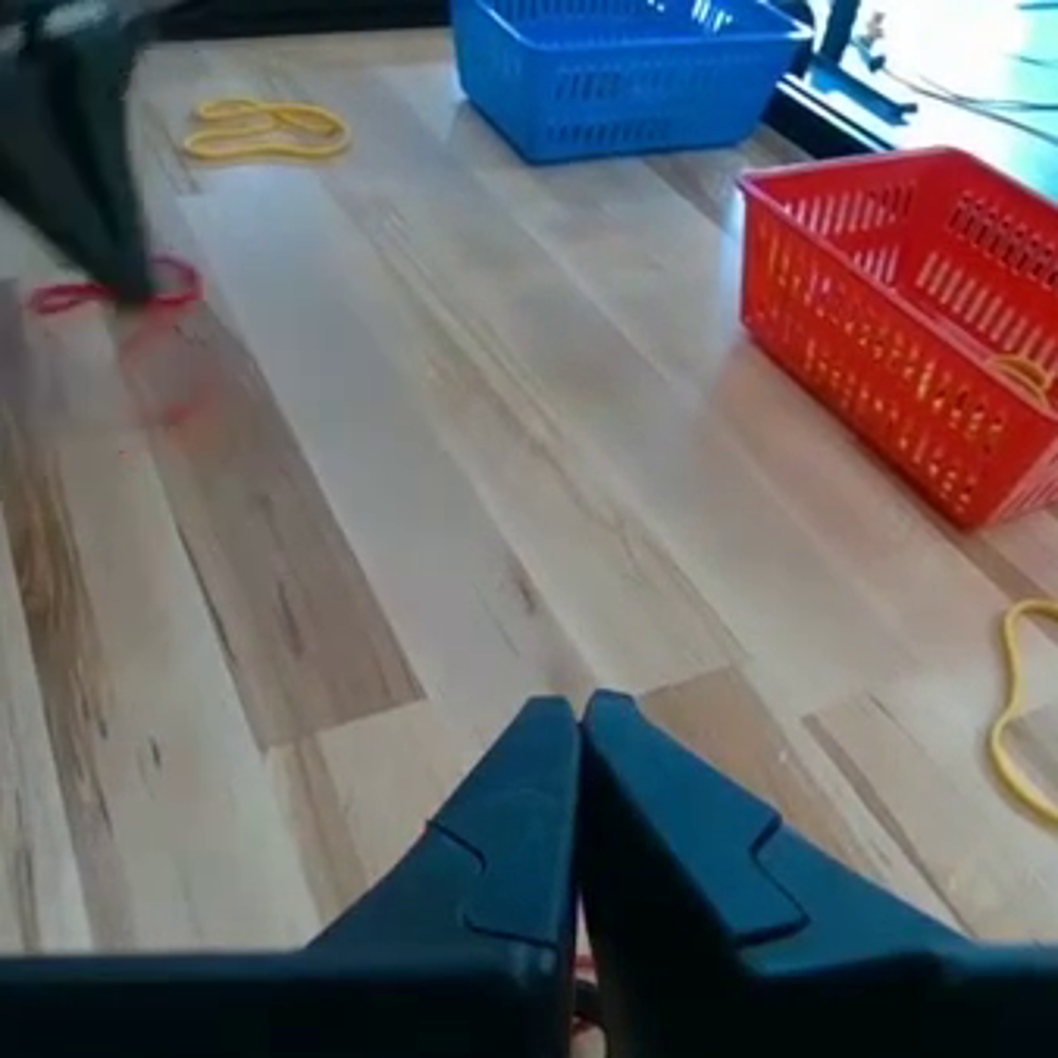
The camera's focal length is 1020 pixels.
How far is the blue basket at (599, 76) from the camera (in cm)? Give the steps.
Actual size ≈ 15.3 cm
Edges: (461, 81), (774, 81)
Apparent size = 774 - 461 = 313 px
Depth = focal length * actual size / apparent size = 1020 * 15.3 / 313 = 49.9 cm
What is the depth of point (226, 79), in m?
0.516
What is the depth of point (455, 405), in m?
0.344
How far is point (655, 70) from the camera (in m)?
0.464
